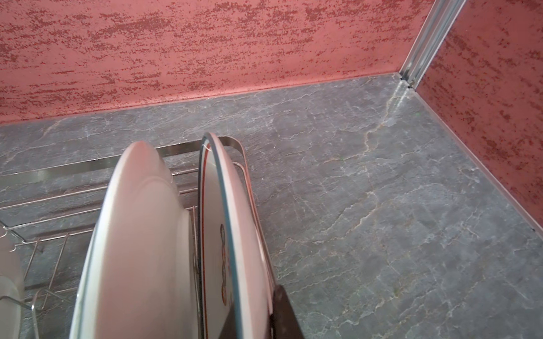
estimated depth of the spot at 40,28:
0.32 m
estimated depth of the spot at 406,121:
0.41 m
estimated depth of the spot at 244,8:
0.36 m
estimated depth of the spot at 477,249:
0.29 m
